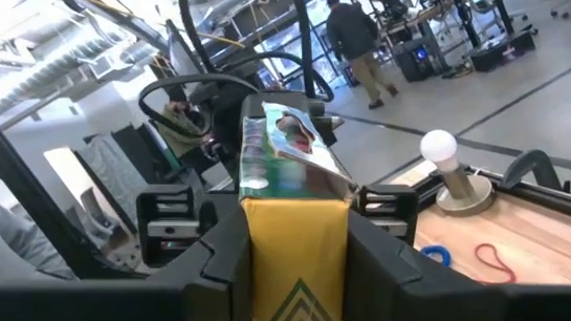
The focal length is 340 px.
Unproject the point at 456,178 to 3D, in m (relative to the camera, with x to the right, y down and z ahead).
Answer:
(0.304, 0.032, 0.622)

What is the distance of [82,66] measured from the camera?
4323 mm

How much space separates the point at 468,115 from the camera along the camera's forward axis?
3100mm

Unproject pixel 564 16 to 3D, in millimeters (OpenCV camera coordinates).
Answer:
(3294, -1708, 4160)

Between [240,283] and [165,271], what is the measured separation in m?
0.017

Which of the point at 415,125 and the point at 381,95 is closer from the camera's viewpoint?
the point at 415,125

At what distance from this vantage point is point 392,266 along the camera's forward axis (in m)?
0.067

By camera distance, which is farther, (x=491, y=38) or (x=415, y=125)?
(x=491, y=38)

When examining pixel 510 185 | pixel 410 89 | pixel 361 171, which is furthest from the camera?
pixel 410 89

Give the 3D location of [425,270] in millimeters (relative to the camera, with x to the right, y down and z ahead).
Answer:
(26, 20, 65)

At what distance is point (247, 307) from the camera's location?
8.4cm

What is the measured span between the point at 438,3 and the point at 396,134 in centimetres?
191.5

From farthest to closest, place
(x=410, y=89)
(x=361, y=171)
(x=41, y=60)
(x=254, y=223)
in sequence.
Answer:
(x=410, y=89), (x=41, y=60), (x=361, y=171), (x=254, y=223)

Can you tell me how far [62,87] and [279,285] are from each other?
17.041ft

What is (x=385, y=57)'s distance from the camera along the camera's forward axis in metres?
4.784

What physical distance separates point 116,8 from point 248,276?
500.5 cm

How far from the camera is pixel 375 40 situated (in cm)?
446.6

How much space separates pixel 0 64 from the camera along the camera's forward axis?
12.339 feet

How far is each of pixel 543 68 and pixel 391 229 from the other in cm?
386.2

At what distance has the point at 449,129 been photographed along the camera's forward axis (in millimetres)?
3053

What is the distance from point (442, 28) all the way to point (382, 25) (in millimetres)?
735

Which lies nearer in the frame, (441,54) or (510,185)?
(510,185)

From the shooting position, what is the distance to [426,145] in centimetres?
61.2
